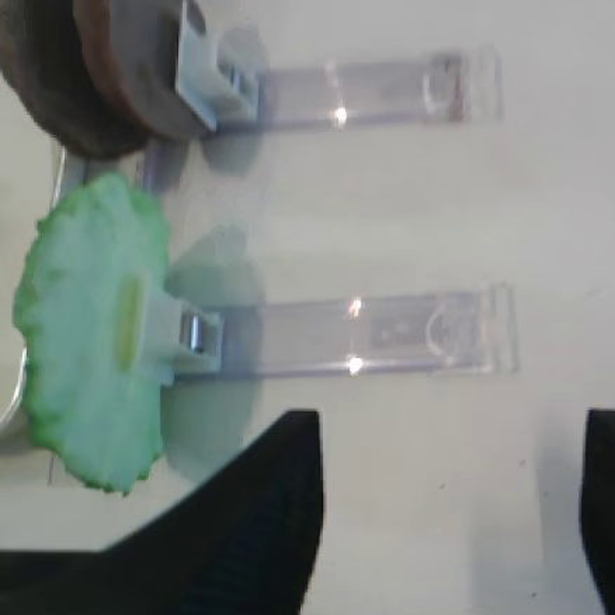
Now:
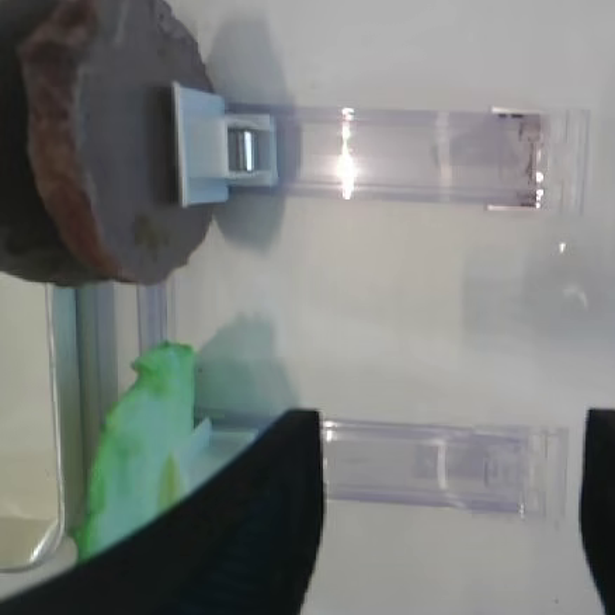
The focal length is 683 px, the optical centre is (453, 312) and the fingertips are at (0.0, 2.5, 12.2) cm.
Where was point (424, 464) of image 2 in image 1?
[382, 334]
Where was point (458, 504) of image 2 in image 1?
[417, 368]
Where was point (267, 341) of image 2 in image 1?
[240, 245]
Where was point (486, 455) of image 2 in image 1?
[440, 318]
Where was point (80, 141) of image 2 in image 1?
out of view
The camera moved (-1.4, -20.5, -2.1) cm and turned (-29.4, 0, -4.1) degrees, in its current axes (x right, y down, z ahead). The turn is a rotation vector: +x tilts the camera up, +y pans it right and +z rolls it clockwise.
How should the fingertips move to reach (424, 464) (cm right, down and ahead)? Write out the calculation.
Match in image 1: (382, 334)
Lens distortion: small
Corrected for the turn = (382, 334) rotated by (29.4, 0, 4.1) degrees = (385, -50)
Shift in y = -50 - 464 = -514 px
Pixels from centre = -50 - 312 = -362 px
Depth = (focal length × move down - pixels from centre × move ahead) / shift = (683 × (-20.5) - (-362) × (-2.1)) / (-514) = (-14001.5 - 760.2) / (-514) = -14761.7 / (-514) = 28.7 cm
Right of the camera = (x - centre x) × depth / focal length = (424 - 453) × 28.7 / 683 = -1.2 cm
Down from the camera = (y - centre y) × depth / focal length = (464 - 312) × 28.7 / 683 = 6.4 cm
From the fingertips = (right, down, depth) - fingertips = (-1.2, 6.4, 28.7) - (0.0, 2.5, 12.2) = (-1.2, 3.9, 16.5) cm
Would the fingertips close on that exact spot? no
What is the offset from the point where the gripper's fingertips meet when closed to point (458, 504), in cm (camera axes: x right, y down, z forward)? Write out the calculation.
Match in image 1: (417, 368)
Lens distortion: small
Corrected for the turn = (417, 368) rotated by (29.4, 0, 4.1) degrees = (423, -5)
Shift in y = -5 - 504 = -509 px
Pixels from centre = -5 - 312 = -317 px
Depth = (focal length × move down - pixels from centre × move ahead) / shift = (683 × (-20.5) - (-317) × (-2.1)) / (-509) = (-14001.5 - 665.7) / (-509) = -14667.2 / (-509) = 28.8 cm
Right of the camera = (x - centre x) × depth / focal length = (458 - 453) × 28.8 / 683 = 0.2 cm
Down from the camera = (y - centre y) × depth / focal length = (504 - 312) × 28.8 / 683 = 8.1 cm
From the fingertips = (right, down, depth) - fingertips = (0.2, 8.1, 28.8) - (0.0, 2.5, 12.2) = (0.2, 5.6, 16.6) cm
Would the fingertips close on that exact spot? no
